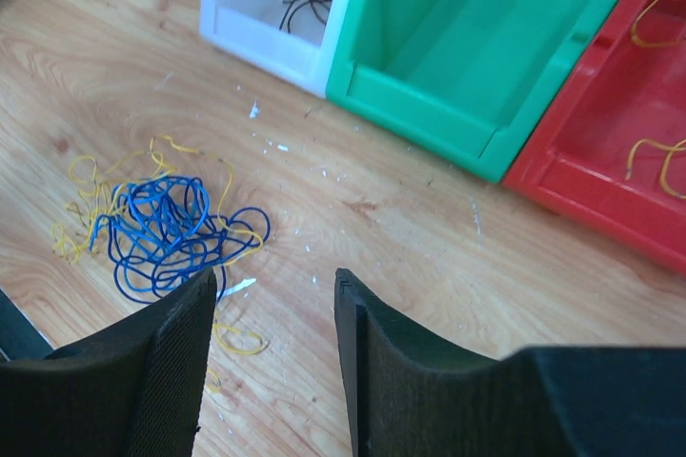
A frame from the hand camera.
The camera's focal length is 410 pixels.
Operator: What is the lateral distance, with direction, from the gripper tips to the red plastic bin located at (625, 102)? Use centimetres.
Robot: 21 right
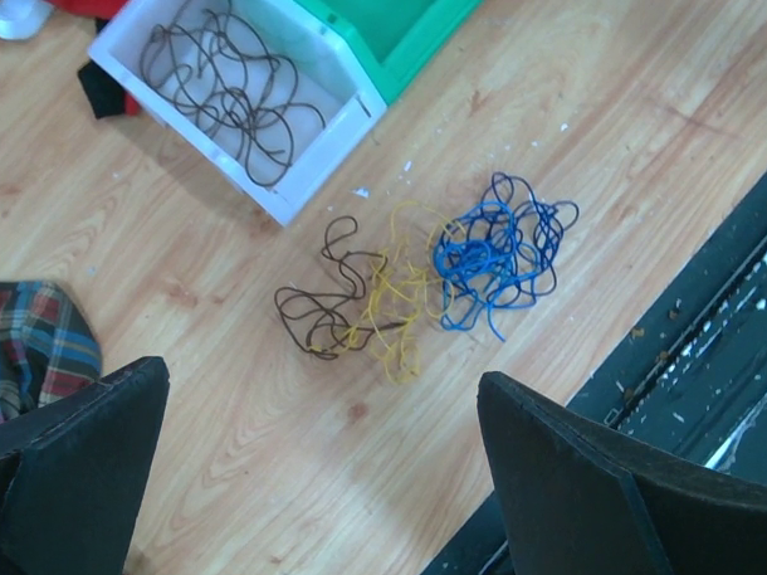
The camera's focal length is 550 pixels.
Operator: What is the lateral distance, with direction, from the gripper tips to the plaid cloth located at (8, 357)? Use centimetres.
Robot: 25 left
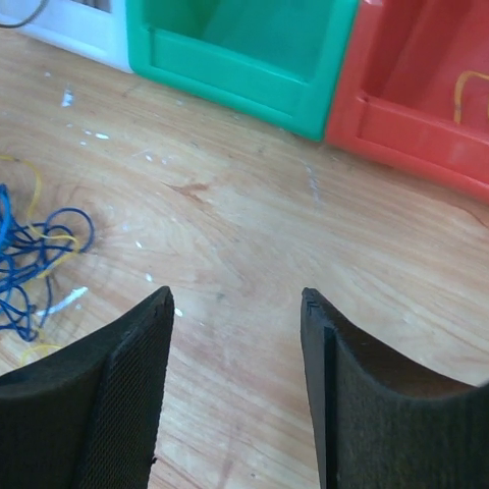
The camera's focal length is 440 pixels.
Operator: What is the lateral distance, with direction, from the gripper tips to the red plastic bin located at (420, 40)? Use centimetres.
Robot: 10 right
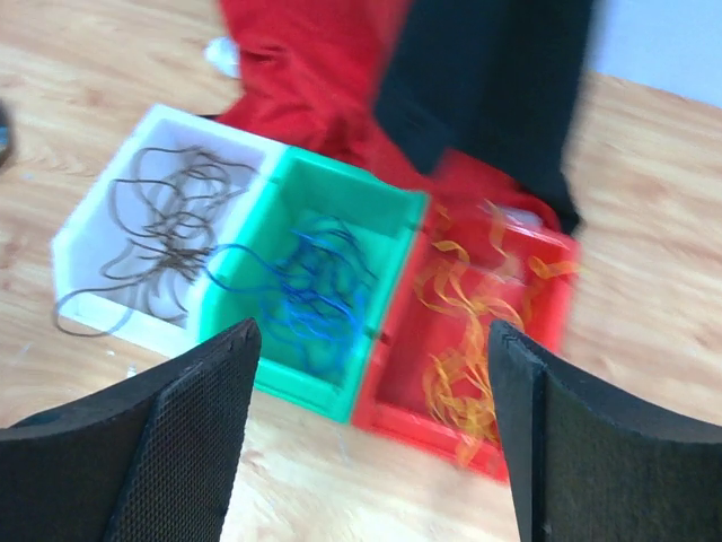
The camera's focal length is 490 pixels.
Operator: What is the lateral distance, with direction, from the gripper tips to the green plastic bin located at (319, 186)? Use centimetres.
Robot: 6 left
